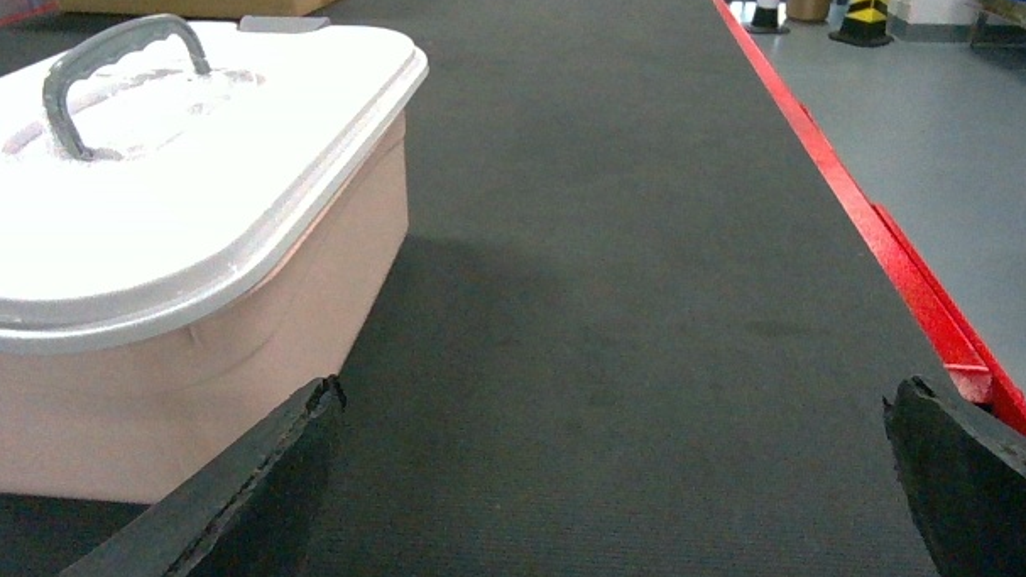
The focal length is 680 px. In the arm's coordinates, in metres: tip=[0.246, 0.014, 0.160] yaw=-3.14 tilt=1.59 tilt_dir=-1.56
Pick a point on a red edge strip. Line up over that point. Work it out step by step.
Red edge strip: pixel (984, 381)
Going straight down, the gripper lands: below the image
Offset right in the image ~ 0.264 m
Offset up in the image ~ 0.264 m
Image right, in the arm's axes = (cos(yaw), sin(yaw)) = (cos(-3.14), sin(-3.14)) = (-1.000, -0.002)
Image up, in the arm's axes = (-sin(yaw), cos(yaw)) = (0.002, -1.000)
Move = offset right * image right + offset up * image up = 0.264 * (-1.000, -0.002) + 0.264 * (0.002, -1.000) = (-0.263, -0.265) m
Target = tip + move = (0.246, 0.014) + (-0.263, -0.265) = (-0.017, -0.251) m
Distance to move = sqrt((-0.263)**2 + (-0.265)**2) = 0.373 m
Lined up already (within 0.02 m)? 0.373 >= 0.02, so no
